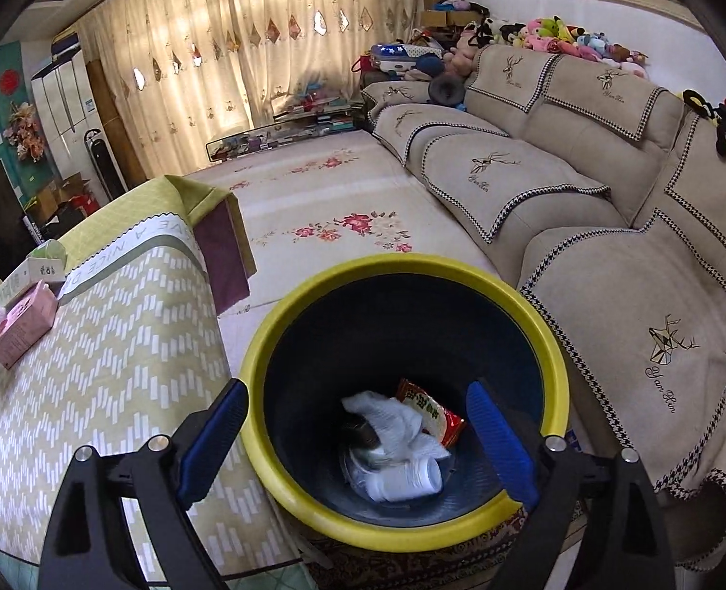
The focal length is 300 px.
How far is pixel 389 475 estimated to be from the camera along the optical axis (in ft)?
1.033

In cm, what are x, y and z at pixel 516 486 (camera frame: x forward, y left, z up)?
(6.3, -4.4, -5.4)

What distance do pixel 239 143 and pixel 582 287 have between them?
8.207ft

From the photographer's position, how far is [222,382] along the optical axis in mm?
197

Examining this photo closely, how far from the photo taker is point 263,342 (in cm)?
21.2

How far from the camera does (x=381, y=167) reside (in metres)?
1.541

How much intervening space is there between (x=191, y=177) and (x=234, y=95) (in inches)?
34.40

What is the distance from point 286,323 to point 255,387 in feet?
0.202

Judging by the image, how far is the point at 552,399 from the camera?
163 millimetres

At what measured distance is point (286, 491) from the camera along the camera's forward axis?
13.7cm

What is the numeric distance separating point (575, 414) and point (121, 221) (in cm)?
100.5

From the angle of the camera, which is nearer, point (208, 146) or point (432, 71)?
point (432, 71)

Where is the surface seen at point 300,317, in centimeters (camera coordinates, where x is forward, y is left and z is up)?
(24.4, 5.2, -1.9)

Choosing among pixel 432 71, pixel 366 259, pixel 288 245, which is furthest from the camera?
pixel 432 71

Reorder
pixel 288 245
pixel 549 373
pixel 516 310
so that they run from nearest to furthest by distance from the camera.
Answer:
pixel 549 373 < pixel 516 310 < pixel 288 245

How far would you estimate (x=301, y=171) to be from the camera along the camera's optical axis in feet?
5.321

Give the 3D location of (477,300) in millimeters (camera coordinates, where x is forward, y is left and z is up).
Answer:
(250, -101, -4)

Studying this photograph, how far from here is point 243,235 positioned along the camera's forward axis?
1.759ft

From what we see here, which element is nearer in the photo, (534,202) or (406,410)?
(406,410)

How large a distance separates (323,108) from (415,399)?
7.942 ft

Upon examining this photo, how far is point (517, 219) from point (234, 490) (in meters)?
0.844

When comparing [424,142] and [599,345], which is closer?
[599,345]

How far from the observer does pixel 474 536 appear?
111mm
